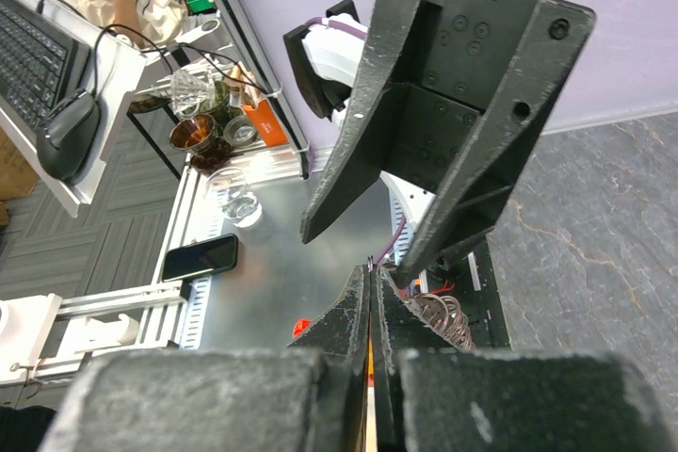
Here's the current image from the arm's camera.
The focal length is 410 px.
Q1. To slide the phone to the nearest side edge of the photo, which way should it move, right or left?
1. right
2. left
A1. 2.

Q2. Which of the mouse or the phone would a ball rolled straight from the camera at constant speed take longer to hit, if aimed at each in turn?
1. the mouse
2. the phone
A2. 2.

Q3. When a scanner sweeps this picture from top to bottom, does it reach the phone later than the mouse?
1. yes
2. no
A3. 1.

Q4. If you read the image row by row starting at the top edge, which of the mouse or the phone comes up first?
1. the phone
2. the mouse
A4. 2.

Q5. Gust hitting the keyboard near (35, 58) on its outward-facing side: would it move left or right in the photo?
1. left
2. right
A5. 2.

